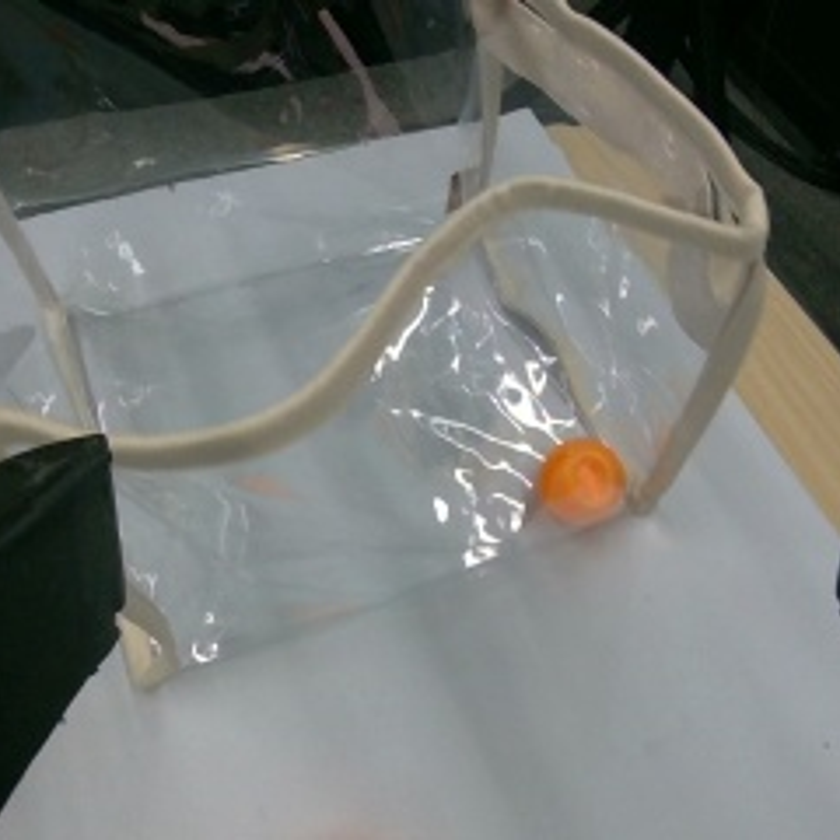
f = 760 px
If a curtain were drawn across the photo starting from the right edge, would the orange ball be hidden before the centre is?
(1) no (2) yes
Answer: (2) yes
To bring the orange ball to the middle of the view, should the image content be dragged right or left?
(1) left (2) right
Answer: (1) left
